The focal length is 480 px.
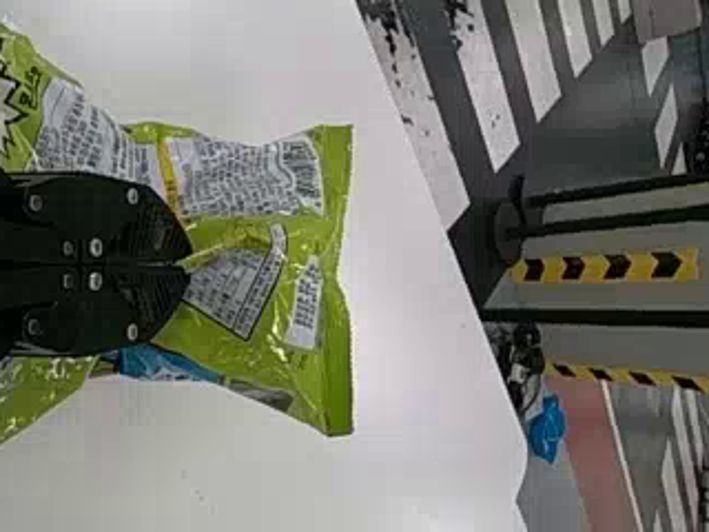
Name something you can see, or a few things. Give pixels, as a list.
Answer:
- green snack bag (326, 375)

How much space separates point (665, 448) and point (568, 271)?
14.520ft

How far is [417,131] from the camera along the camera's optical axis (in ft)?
6.301

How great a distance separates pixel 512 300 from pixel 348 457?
2.235 meters

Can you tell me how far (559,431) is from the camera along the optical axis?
2673mm

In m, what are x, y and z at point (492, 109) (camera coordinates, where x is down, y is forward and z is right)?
(-0.793, 2.442, 0.699)

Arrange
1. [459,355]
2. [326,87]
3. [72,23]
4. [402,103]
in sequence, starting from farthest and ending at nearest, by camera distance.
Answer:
[402,103]
[459,355]
[326,87]
[72,23]

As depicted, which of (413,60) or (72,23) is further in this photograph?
(413,60)

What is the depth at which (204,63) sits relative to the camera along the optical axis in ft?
1.124

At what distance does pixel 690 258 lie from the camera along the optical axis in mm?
2019

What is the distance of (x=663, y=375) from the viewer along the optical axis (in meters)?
2.329

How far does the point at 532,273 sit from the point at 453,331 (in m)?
2.022

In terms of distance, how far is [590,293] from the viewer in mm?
2323

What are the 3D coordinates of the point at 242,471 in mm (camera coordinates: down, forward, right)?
(150, 348, -82)

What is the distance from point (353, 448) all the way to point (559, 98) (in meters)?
3.357

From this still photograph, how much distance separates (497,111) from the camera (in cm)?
248.6

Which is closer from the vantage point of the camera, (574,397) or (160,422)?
(160,422)

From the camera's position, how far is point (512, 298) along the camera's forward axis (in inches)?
98.87
